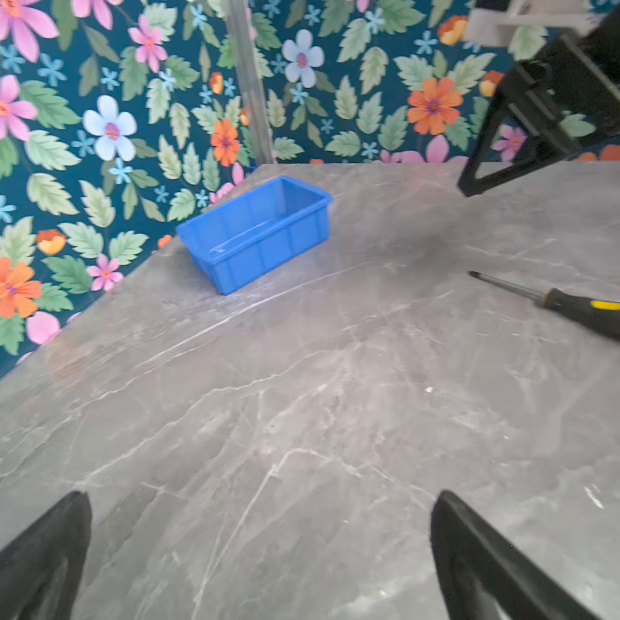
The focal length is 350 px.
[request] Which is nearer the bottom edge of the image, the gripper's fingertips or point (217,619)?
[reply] Point (217,619) is closer to the bottom edge than the gripper's fingertips.
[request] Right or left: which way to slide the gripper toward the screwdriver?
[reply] Right for the screwdriver.
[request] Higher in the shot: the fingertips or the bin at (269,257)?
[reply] The bin at (269,257) is higher in the shot.
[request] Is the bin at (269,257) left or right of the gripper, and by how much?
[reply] 1.0 centimeters to the right or so.
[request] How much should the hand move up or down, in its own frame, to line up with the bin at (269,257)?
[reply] It's 6.5 centimeters down in the gripper's frame.
